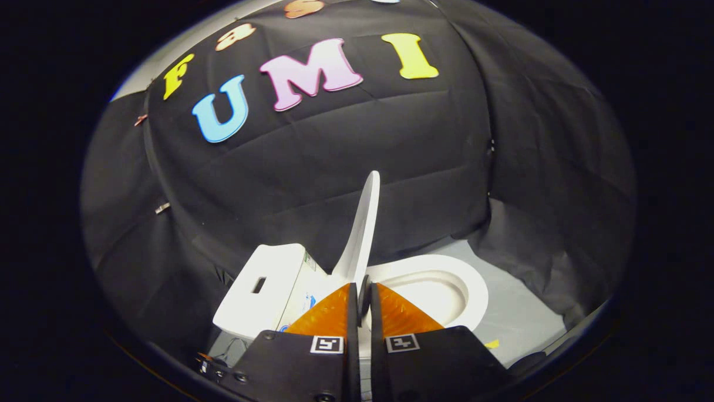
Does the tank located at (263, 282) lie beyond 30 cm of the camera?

Yes

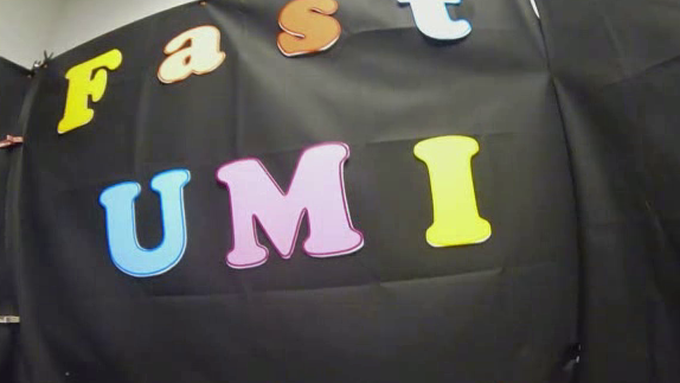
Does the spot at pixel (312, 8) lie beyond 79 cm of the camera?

Yes

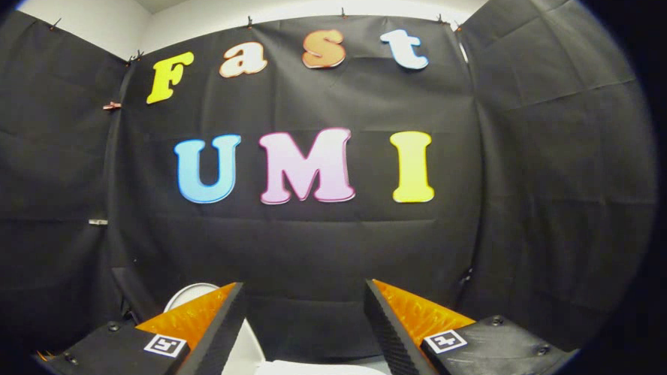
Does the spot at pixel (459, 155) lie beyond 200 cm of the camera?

No

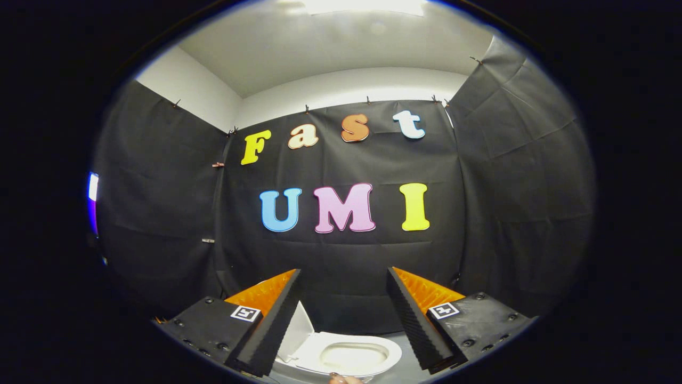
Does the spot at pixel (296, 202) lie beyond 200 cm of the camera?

No

